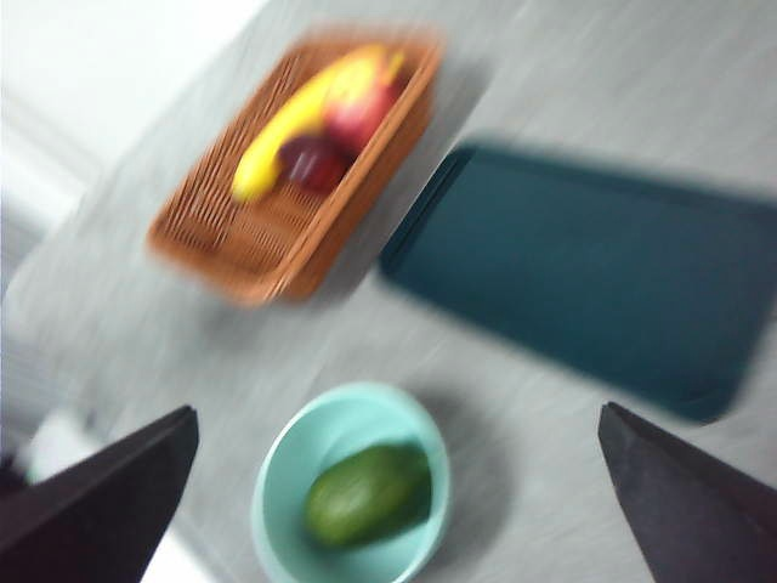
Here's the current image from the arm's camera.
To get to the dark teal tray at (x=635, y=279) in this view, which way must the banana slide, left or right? right
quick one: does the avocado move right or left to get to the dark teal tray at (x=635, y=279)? right
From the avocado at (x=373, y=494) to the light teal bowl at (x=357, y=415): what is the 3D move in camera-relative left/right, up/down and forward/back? left: 1 cm, up: 3 cm, forward: 5 cm
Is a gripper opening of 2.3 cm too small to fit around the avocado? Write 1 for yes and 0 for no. 1
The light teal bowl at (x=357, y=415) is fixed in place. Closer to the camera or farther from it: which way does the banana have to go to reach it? closer
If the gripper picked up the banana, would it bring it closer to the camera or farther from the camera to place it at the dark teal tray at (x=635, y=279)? closer
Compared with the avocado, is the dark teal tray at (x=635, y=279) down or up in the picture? up
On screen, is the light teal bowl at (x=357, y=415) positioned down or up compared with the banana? down
